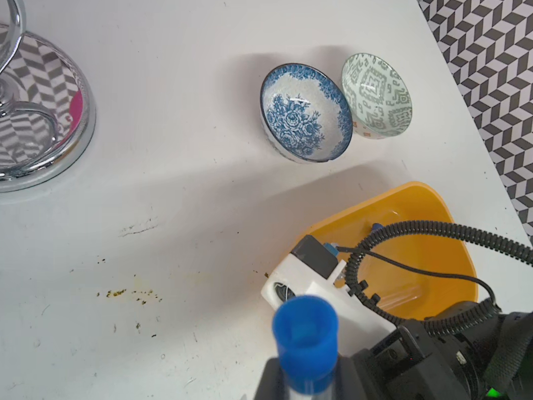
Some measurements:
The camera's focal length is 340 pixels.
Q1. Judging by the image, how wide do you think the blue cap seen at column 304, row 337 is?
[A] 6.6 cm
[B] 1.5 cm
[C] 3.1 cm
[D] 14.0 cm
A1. [B]

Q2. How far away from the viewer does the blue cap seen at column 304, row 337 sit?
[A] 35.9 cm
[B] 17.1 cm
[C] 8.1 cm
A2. [C]

